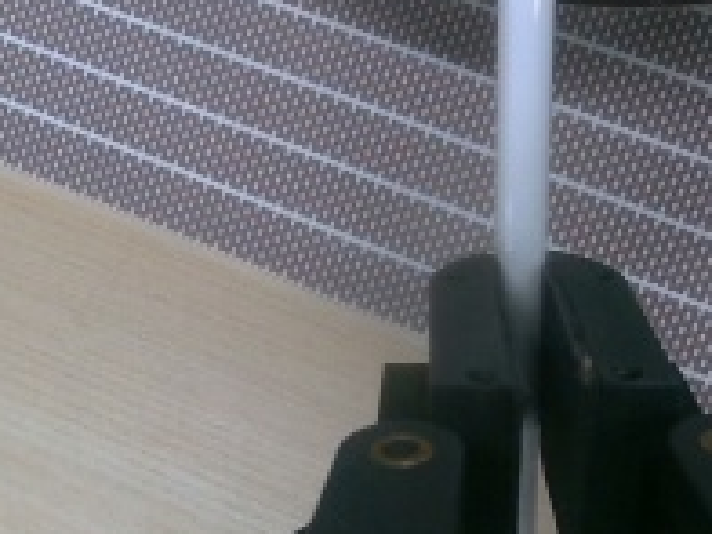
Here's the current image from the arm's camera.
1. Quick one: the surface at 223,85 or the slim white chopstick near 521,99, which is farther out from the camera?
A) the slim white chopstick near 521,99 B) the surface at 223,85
B
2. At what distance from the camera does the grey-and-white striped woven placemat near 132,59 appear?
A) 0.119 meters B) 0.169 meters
B
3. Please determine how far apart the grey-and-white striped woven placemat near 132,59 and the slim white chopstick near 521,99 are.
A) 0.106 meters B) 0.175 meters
A
